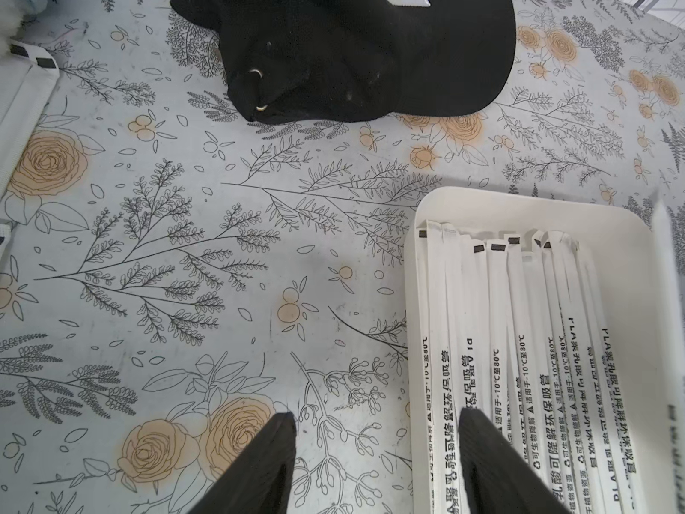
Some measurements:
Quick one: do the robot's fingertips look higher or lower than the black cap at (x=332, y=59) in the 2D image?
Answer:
lower
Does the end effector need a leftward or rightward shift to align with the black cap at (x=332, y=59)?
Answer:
left
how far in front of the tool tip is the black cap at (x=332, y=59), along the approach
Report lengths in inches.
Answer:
6.3
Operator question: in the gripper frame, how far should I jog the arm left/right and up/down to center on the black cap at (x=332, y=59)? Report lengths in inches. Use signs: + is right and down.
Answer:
-1.0, -4.4
